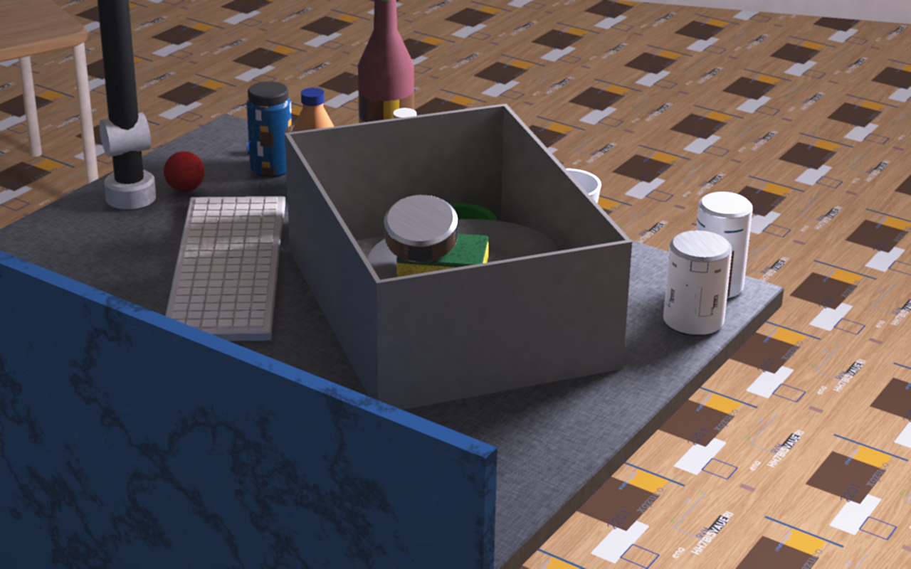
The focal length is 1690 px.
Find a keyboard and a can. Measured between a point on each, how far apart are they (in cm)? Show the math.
Keyboard: at (228, 267), depth ≈ 214.8 cm
Can: at (697, 282), depth ≈ 200.6 cm
Offset across the image ≈ 57.6 cm
Depth offset = 214.8 − 200.6 = 14.2 cm
Straight-line distance = √(offset across the image² + depth offset²) = √(57.6² + 14.2²) = 59.3 cm
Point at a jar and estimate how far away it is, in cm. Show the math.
Location: (268, 127)
Edge pixels: (267, 81), (271, 177)
Apparent span = √((271 − 267)² + (177 − 81)²) = 96 px
True span ≈ 13.6 cm
Depth = focal length × true span / apparent span = 1690 × 13.6 / 96 = 239.4 cm
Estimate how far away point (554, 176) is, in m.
2.084
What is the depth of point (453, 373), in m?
1.903
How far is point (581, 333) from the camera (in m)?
1.937
